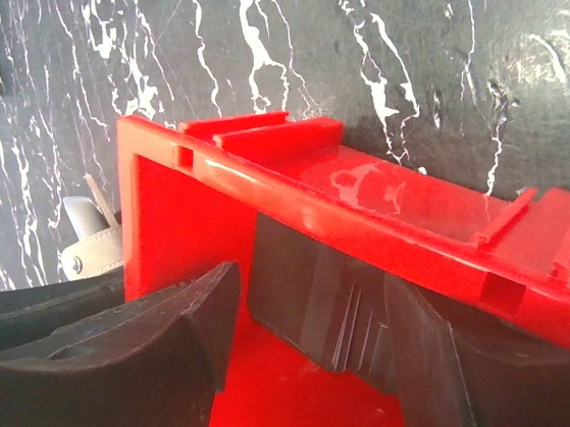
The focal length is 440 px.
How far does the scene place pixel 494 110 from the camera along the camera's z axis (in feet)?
0.49

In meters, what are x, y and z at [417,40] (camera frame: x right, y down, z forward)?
(0.050, -0.065, 0.162)

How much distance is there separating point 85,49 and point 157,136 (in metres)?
0.22

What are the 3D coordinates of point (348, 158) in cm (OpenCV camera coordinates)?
(2.4, -2.1, 16.7)

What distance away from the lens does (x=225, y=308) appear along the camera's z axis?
129 mm

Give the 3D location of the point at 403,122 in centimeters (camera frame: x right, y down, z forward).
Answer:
(4.7, -3.6, 17.2)

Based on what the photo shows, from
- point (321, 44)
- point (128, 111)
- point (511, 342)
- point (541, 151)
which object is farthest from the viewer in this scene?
point (128, 111)

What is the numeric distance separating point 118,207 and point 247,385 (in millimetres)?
192

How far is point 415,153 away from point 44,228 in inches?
14.57

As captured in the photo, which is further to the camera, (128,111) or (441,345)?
(128,111)

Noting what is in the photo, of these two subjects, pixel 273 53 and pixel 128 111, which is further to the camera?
pixel 128 111

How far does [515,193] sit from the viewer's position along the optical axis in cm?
15.0

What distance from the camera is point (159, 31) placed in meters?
0.26

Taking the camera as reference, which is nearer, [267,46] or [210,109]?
[267,46]

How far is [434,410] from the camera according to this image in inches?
3.50

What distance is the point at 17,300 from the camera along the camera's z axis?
0.16 meters

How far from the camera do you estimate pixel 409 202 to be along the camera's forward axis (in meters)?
0.13

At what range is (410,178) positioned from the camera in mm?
153

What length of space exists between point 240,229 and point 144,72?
0.462ft

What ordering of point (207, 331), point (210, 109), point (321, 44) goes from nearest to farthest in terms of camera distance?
point (207, 331), point (321, 44), point (210, 109)

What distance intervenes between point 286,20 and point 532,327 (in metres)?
0.17

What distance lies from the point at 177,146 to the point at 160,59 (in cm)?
15.5

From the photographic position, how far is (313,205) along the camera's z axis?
0.10 m
